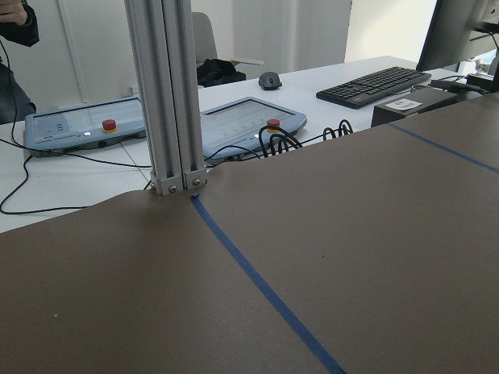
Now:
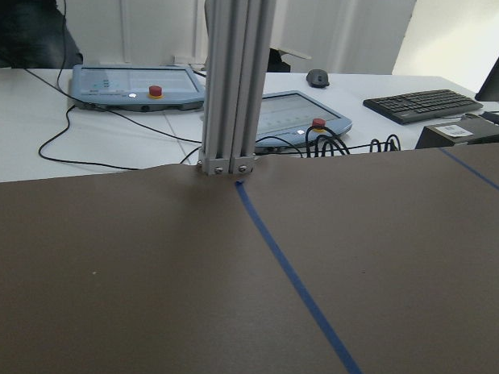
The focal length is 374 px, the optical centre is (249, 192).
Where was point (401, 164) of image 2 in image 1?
[352, 146]
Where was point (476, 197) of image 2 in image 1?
[428, 163]
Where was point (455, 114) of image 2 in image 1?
[405, 88]
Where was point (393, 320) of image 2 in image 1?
[357, 297]
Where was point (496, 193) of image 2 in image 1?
[447, 155]
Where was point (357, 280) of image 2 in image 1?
[319, 266]
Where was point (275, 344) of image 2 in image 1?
[243, 346]
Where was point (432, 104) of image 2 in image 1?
[382, 83]
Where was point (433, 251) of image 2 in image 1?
[390, 224]
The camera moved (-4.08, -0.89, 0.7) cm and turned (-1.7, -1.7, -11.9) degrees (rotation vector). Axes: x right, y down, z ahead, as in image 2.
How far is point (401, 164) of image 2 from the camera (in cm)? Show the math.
In image 1: (352, 146)
Lens distortion: small
Corrected for the turn = (352, 146) rotated by (1.7, 1.7, 11.9) degrees = (373, 158)
Parallax in x = 373 - 401 = -28 px
Pixels from centre = 373 - 249 = 124 px
Depth = (focal length * move right - pixels from centre * move ahead) / parallax = (374 * (-4.08) - 124 * 0.7) / (-28) = (-1525.92 - 86.8) / (-28) = -1612.72 / (-28) = 57.6 cm
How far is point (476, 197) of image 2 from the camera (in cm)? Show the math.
In image 1: (428, 163)
Lens distortion: small
Corrected for the turn = (428, 163) rotated by (1.7, 1.7, 11.9) degrees = (445, 191)
Parallax in x = 445 - 476 = -31 px
Pixels from centre = 445 - 249 = 196 px
Depth = (focal length * move right - pixels from centre * move ahead) / parallax = (374 * (-4.08) - 196 * 0.7) / (-31) = (-1525.92 - 137.2) / (-31) = -1663.12 / (-31) = 53.6 cm
